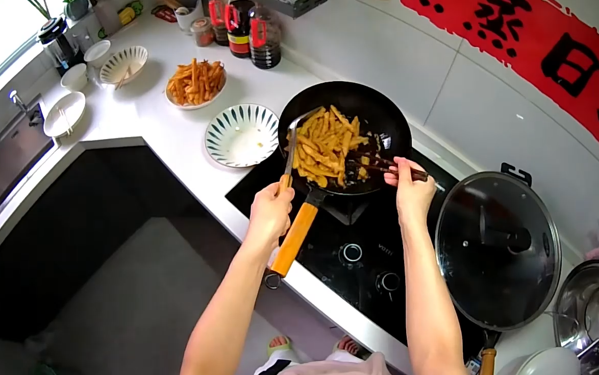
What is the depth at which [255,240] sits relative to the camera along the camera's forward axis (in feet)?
1.42

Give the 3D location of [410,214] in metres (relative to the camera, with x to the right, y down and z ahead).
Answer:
(0.177, 0.044, 0.480)

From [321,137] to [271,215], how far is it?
31.3 centimetres

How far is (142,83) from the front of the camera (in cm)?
95.2

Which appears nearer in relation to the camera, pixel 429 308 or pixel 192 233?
pixel 429 308

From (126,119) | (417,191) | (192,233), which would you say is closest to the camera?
(417,191)

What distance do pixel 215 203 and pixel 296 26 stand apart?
627 millimetres

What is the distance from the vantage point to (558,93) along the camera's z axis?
0.45 m

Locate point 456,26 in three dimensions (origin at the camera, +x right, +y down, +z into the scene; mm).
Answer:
(332, -336, 542)

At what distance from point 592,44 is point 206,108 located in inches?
39.24

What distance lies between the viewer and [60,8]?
87.4 cm

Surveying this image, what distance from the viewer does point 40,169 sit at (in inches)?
33.58

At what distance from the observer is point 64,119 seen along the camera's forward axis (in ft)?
2.86

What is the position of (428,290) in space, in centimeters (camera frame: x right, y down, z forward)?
(18.7, 15.3, 41.7)

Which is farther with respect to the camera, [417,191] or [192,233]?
[192,233]

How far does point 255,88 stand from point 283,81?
93mm

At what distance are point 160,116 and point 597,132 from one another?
1178mm

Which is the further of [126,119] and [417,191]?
[126,119]

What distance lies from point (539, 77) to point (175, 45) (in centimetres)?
117.4

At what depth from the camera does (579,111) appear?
17.02 inches

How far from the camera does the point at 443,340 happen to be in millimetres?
365

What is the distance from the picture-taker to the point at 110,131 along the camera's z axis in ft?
2.96

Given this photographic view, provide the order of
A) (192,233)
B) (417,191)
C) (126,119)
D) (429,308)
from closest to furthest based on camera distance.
1. (429,308)
2. (417,191)
3. (126,119)
4. (192,233)
